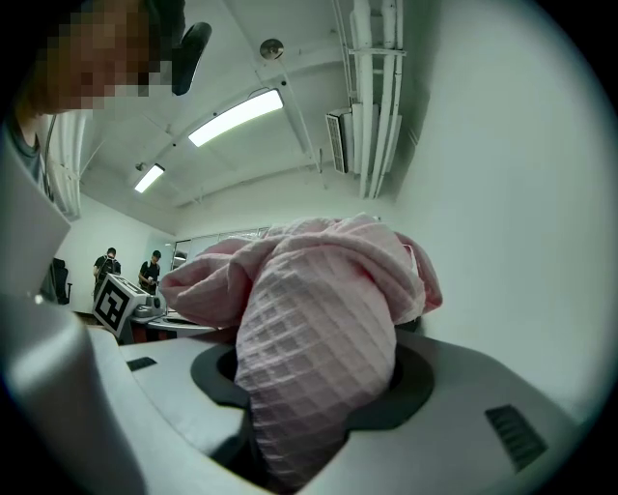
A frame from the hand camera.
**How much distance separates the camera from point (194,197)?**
2.962 metres

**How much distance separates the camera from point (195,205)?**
3.684 metres

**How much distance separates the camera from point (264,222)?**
2.735 metres

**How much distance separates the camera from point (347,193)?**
2.368 metres

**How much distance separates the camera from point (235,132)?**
1.771 metres

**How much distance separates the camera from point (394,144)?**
1.385 metres

